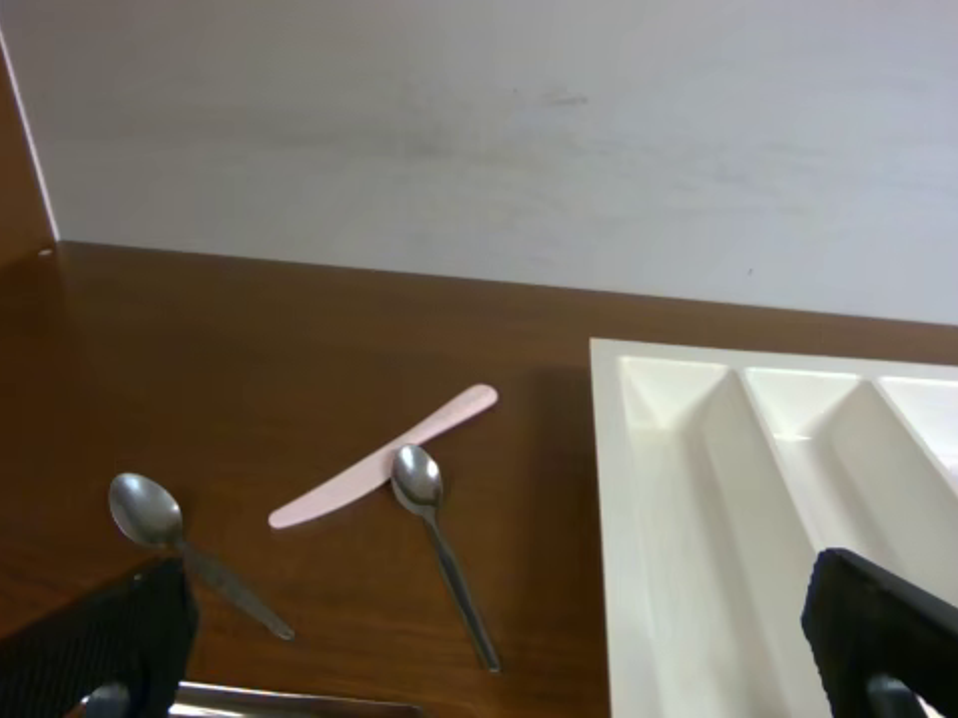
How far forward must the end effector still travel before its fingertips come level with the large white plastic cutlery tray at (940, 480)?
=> around 7.6 in
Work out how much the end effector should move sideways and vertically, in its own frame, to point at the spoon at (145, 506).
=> left 7.0 in / down 5.3 in
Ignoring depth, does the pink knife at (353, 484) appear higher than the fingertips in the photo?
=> yes
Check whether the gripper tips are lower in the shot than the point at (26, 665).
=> no
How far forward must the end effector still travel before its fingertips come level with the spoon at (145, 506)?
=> around 7.2 in
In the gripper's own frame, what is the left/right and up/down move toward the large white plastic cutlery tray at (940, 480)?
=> right 8.6 in / down 4.9 in
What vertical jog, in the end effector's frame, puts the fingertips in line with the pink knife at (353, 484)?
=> down 6.0 in
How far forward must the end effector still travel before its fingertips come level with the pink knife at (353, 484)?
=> around 8.9 in
